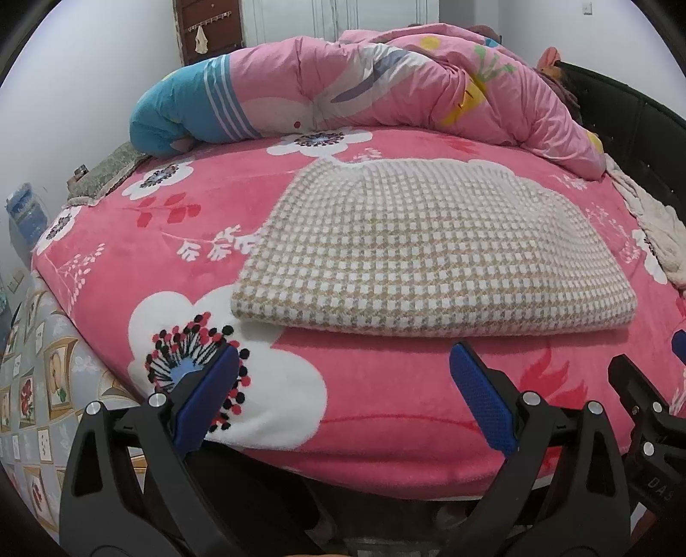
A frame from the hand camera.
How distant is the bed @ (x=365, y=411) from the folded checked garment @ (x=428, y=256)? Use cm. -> The segment joining the folded checked garment @ (x=428, y=256) and the bed @ (x=365, y=411) has a length of 14.3 cm.
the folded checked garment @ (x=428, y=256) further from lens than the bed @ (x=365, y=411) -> yes
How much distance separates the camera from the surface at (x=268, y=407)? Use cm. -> Looking through the camera, the surface at (x=268, y=407) is about 17.9 cm away.
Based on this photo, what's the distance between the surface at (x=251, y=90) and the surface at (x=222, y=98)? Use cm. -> The straight-line distance between the surface at (x=251, y=90) and the surface at (x=222, y=98) is 7.1 cm.
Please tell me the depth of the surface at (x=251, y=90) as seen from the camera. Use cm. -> The surface at (x=251, y=90) lies at roughly 46.8 cm from the camera.
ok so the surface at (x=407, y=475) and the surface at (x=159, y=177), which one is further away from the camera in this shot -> From the camera's viewpoint, the farther of the surface at (x=407, y=475) and the surface at (x=159, y=177) is the surface at (x=159, y=177).
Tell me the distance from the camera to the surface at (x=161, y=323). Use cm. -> The camera's distance to the surface at (x=161, y=323) comes out to 21.2 cm.
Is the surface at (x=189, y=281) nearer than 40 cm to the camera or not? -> yes
